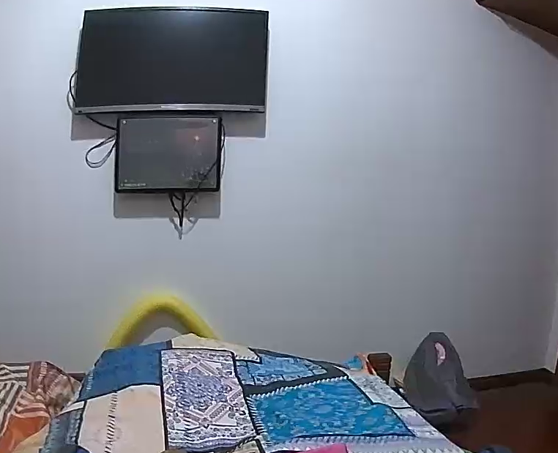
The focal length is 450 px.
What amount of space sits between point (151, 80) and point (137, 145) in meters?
0.262

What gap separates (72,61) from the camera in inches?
63.68

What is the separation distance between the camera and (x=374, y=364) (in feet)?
4.173

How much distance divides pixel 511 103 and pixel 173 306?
76.25 inches

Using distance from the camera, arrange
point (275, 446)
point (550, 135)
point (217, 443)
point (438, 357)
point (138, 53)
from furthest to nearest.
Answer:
point (550, 135) > point (438, 357) > point (138, 53) > point (217, 443) > point (275, 446)

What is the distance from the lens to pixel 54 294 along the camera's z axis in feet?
5.409

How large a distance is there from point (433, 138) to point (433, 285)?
0.696 meters

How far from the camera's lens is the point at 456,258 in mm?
2064

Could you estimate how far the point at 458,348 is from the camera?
210.9cm

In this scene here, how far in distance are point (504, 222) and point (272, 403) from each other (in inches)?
69.96

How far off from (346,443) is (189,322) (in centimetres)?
121.5

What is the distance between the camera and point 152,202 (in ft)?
5.673

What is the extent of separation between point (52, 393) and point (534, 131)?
97.64 inches

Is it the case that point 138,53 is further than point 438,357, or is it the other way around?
point 438,357

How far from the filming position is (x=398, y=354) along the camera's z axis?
2027 millimetres

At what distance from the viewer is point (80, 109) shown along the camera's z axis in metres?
1.576

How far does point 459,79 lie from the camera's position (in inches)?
78.99

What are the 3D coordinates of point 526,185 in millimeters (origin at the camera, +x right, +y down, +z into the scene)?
(1303, -274, 2142)

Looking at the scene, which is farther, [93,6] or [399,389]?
[399,389]

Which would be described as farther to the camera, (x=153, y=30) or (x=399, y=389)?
(x=399, y=389)

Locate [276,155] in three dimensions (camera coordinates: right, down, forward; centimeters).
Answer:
(-1.1, -29.2, 183.1)

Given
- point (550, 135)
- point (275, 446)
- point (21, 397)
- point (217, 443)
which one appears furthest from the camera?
point (550, 135)

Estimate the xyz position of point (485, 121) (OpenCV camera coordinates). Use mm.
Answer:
(1015, -565, 2056)
